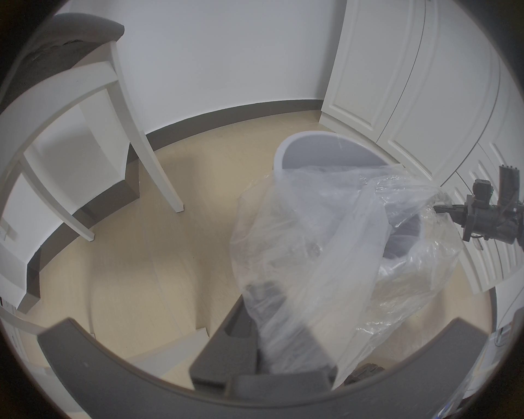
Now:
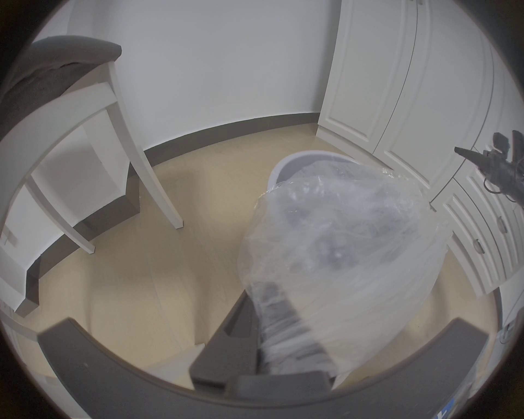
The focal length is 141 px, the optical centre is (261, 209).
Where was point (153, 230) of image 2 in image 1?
[154, 214]
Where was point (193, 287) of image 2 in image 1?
[194, 271]
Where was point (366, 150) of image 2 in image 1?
[370, 139]
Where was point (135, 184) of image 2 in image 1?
[135, 169]
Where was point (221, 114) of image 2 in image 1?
[223, 98]
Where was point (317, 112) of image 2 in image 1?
[320, 99]
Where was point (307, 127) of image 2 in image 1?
[310, 114]
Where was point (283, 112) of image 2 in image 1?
[286, 98]
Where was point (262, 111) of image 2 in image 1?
[265, 96]
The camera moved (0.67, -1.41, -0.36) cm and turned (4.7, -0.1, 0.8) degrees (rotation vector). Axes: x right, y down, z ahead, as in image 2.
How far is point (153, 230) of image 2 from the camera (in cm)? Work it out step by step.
Same point in image 1: (154, 214)
Lens distortion: too large to triangulate
Estimated depth ≈ 37.9 cm
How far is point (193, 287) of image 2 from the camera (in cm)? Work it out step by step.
Same point in image 1: (194, 271)
Lens distortion: too large to triangulate
Estimated depth ≈ 29.4 cm
